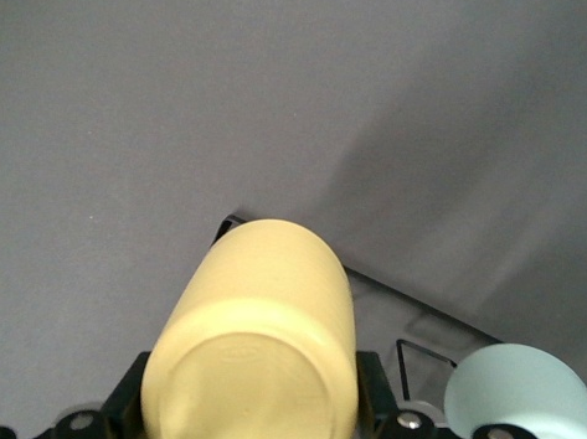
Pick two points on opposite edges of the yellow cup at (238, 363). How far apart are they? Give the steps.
Actual size ~ 5.5 cm
Opposite edges: (148, 363), (354, 363)
Size in pixels = 354 - 148 = 206 px
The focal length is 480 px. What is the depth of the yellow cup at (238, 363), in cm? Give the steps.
Distance = focal length * actual size / size in pixels = 480 * 5.5 / 206 = 12.8 cm
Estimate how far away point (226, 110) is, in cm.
32.0
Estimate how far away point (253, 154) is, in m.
0.324
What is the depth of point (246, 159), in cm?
32.5
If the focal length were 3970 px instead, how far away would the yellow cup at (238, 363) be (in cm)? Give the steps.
Distance = focal length * actual size / size in pixels = 3970 * 5.5 / 206 = 106.0 cm
